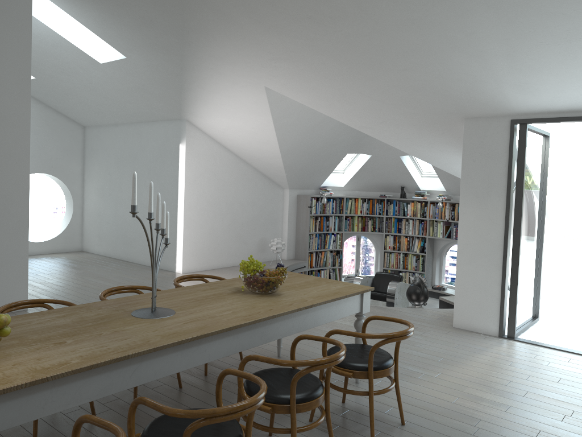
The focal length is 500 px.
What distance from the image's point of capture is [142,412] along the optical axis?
3.51 meters

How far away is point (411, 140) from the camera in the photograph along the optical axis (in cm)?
677

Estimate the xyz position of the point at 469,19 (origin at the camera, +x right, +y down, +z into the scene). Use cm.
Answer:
(154, -158, 433)

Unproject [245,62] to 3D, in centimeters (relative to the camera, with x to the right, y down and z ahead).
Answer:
(-55, -171, 614)

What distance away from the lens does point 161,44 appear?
6.33m

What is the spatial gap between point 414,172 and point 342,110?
4.58 metres

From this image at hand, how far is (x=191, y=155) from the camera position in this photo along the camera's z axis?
8602mm

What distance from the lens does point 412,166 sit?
1060cm

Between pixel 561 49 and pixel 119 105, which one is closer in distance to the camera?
pixel 561 49

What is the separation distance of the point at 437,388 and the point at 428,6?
3208 millimetres

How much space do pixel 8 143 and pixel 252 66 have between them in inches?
116

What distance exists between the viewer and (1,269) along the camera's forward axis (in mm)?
5751

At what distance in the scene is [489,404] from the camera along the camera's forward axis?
3843 mm

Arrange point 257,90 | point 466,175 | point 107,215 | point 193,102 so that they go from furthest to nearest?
point 107,215
point 193,102
point 257,90
point 466,175

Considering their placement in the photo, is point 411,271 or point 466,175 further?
point 411,271

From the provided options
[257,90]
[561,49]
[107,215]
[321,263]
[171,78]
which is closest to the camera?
[561,49]

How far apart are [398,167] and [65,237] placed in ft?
23.1

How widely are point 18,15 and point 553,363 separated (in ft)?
22.2

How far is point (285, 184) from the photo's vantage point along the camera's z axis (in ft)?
33.4

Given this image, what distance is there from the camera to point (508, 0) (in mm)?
4011

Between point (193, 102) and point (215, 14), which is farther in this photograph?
point (193, 102)

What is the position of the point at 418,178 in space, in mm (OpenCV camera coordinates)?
(2747, -537, 10848)

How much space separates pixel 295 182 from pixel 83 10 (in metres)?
5.28
